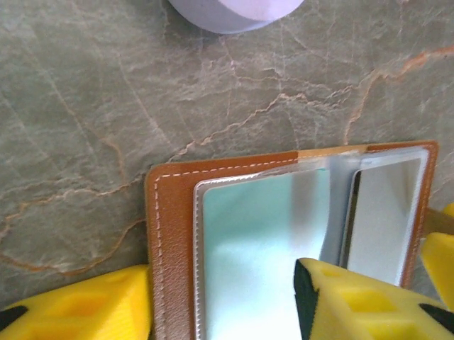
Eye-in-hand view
1. Relative to my fingertips, how far to the side is the grey card at [379, 212]? In cm, please.
Right 7.9cm.
2. How much farther forward along the gripper's pointing direction is the pale teal credit card at [262, 248] than the fingertips? In cm, please.
About 1.5cm.
3. Should the jaws be shifted right to match up with the pale teal credit card at [262, 248]? Write 1 for yes and 0 for no.
1
4. how much further forward from the gripper tips to the grey card at [379, 212]
In cm, please.
About 5.2cm.
